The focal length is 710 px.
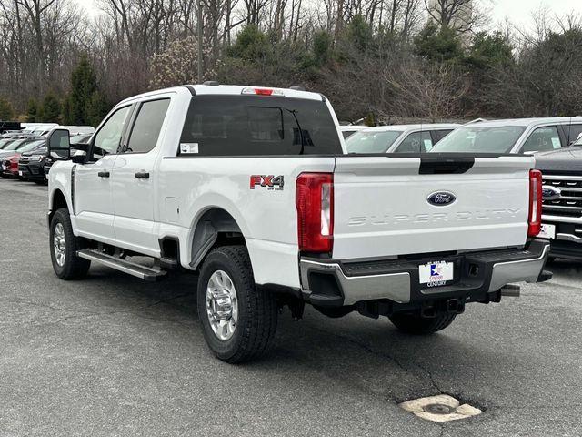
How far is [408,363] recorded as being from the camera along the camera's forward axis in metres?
5.16

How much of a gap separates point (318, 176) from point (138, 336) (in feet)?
8.06

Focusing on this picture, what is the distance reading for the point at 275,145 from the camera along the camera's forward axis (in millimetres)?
6391

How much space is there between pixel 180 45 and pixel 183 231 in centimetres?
3812

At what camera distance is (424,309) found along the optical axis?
4.71 m

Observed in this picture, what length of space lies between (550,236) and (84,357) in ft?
17.7

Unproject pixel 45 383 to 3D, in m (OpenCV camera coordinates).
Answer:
(-1.60, 1.08, 4.64)

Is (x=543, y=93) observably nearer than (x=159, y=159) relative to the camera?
No

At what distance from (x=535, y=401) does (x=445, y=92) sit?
24173 mm

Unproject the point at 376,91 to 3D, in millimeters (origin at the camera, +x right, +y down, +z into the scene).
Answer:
(4137, -6107, 34188)

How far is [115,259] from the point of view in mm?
6816

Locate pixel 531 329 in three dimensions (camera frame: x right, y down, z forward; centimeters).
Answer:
(207, 95, 612)

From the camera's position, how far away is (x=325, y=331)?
5.97m

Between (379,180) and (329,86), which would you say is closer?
(379,180)

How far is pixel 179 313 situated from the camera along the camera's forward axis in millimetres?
6539

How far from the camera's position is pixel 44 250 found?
396 inches

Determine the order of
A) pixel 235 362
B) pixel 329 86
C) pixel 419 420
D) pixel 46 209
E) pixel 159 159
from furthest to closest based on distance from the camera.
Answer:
1. pixel 329 86
2. pixel 46 209
3. pixel 159 159
4. pixel 235 362
5. pixel 419 420

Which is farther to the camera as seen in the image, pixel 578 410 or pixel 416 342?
pixel 416 342

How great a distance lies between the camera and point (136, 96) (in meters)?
6.84

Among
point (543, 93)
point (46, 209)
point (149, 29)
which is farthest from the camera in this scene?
point (149, 29)

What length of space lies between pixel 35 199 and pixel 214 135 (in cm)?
1380

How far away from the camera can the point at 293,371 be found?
195 inches

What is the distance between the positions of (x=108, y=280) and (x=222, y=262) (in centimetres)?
340
